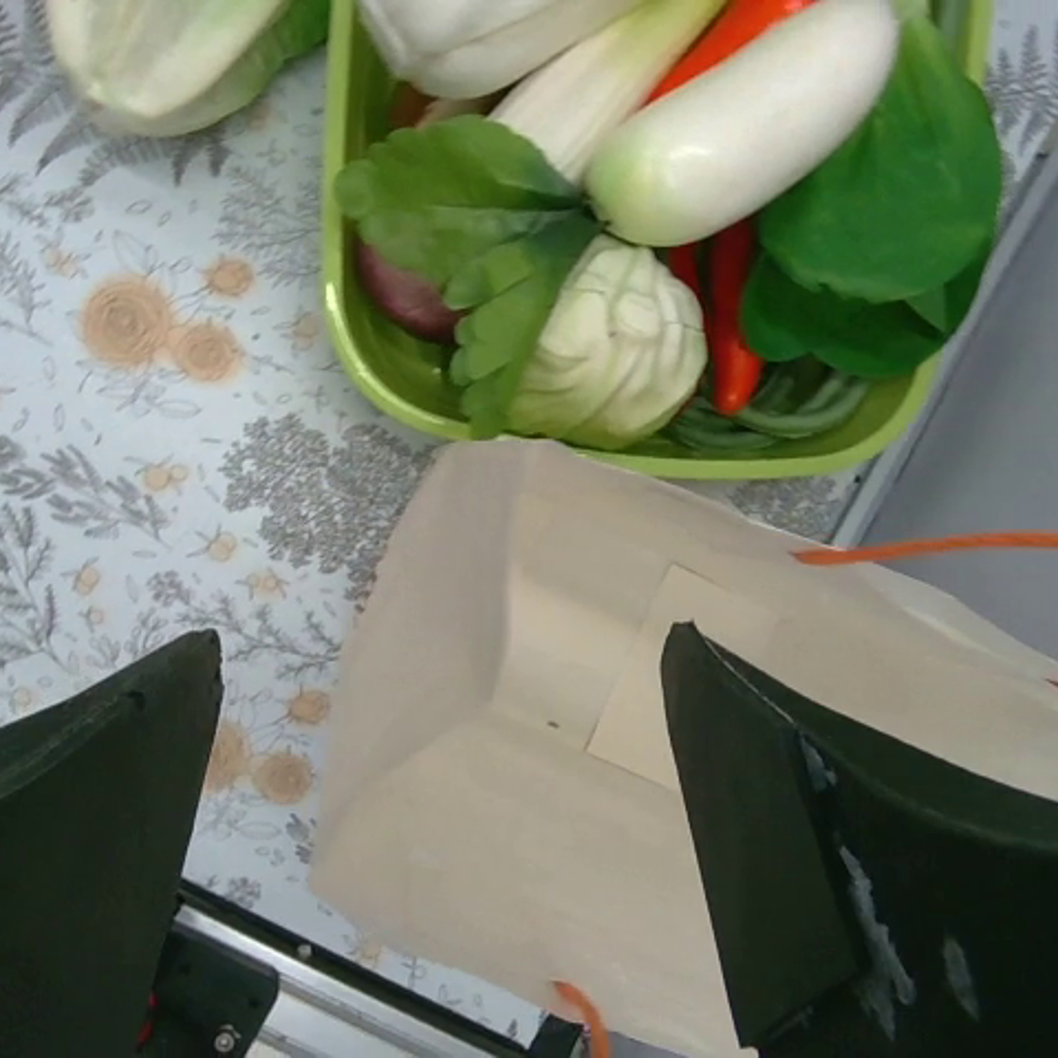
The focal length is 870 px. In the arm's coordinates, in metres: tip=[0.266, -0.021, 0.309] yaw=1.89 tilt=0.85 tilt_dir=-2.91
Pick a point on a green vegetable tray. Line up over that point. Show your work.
Green vegetable tray: at (397, 373)
Going straight down, the gripper lands at: (392, 562)
Gap right in the image ≈ 0.002 m
Gap up in the image ≈ 0.085 m
Image right, in the arm's axes = (cos(yaw), sin(yaw)) = (cos(1.89), sin(1.89)) = (-0.314, 0.949)
Image up, in the arm's axes = (-sin(yaw), cos(yaw)) = (-0.949, -0.314)
Move = gap right * image right + gap up * image up = 0.002 * (-0.314, 0.949) + 0.085 * (-0.949, -0.314) = (-0.081, -0.025) m
Target = tip + move = (0.266, -0.021) + (-0.081, -0.025) = (0.185, -0.046) m
Distance to move = sqrt((-0.081)^2 + (-0.025)^2) = 0.085 m
Already lined up (within 0.02 m)? 0.085 >= 0.02, so no
